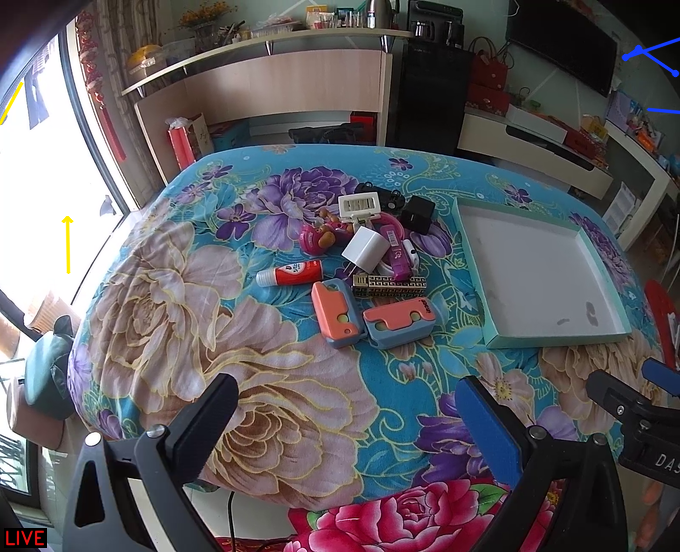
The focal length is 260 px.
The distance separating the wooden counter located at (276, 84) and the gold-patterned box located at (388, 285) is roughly 151.0cm.
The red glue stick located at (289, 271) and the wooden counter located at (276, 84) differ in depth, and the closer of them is the red glue stick.
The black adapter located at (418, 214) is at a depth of 32.8cm.
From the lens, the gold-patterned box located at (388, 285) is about 27.1cm away.
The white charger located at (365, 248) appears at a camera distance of 27.4cm.
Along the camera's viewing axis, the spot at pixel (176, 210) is 36.8cm out.
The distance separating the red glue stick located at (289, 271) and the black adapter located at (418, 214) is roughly 18.7cm.
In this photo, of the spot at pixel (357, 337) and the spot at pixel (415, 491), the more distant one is the spot at pixel (357, 337).
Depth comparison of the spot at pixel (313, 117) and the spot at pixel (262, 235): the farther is the spot at pixel (313, 117).
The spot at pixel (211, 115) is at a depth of 121.0cm.
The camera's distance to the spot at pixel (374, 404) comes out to 22.0cm.
